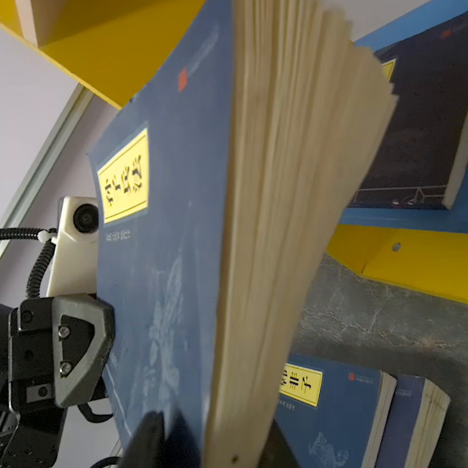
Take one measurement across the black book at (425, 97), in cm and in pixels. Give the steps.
True span ≈ 13.3 cm
Edges: (384, 207), (457, 17)
Span in the image = √((457 - 384)² + (207 - 17)²) = 204 px
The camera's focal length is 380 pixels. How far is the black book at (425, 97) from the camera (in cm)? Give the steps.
Distance from the camera = focal length · true span / span in the image = 380 · 13.3 / 204 = 24.8 cm
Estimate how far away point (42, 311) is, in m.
0.256
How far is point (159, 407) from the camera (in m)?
0.097
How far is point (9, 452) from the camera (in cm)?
31.7
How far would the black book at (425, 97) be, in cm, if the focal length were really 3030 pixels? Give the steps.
Distance from the camera = focal length · true span / span in the image = 3030 · 13.3 / 204 = 197.5 cm
